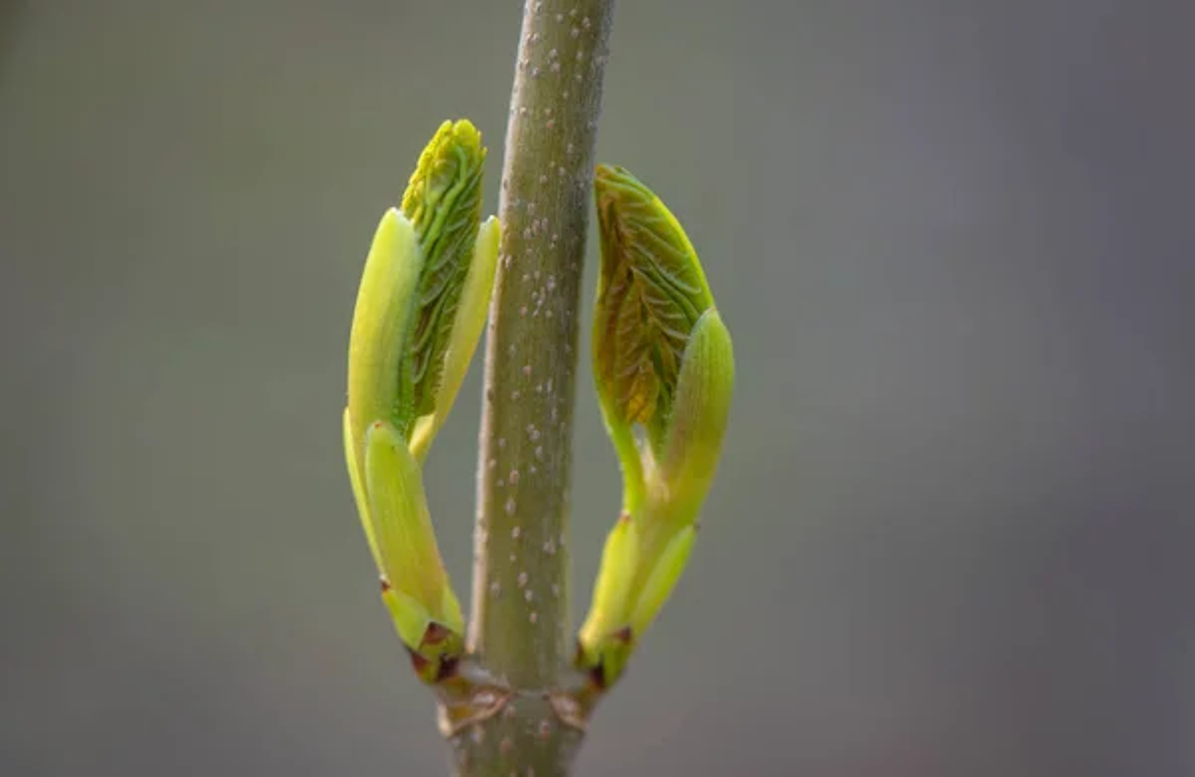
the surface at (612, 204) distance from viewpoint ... 13.0 cm
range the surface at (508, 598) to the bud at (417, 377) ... 1.7 cm
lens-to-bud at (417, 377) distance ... 13.0 cm
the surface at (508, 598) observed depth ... 13.2 cm
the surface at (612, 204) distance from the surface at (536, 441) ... 1.8 cm
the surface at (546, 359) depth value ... 12.8 cm
